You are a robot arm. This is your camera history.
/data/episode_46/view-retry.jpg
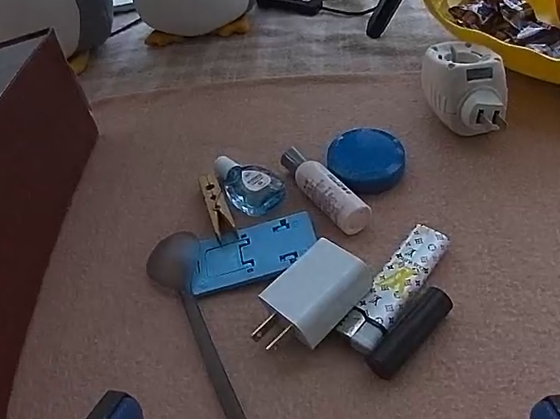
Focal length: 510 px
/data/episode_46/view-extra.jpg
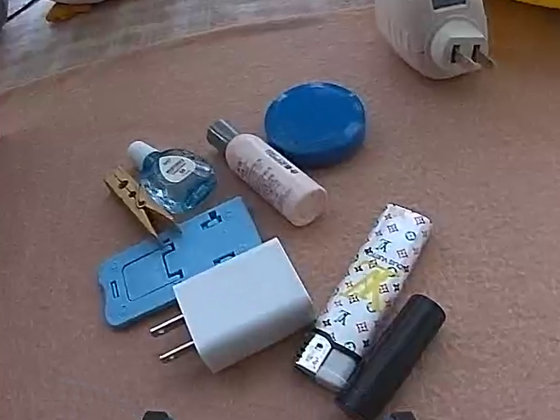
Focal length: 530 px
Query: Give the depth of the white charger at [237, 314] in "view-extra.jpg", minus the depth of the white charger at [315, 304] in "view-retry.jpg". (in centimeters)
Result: -4.8
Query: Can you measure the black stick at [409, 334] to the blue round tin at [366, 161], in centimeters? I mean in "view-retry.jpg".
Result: 12.2
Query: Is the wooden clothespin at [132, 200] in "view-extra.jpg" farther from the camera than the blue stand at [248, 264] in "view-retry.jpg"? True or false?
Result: false
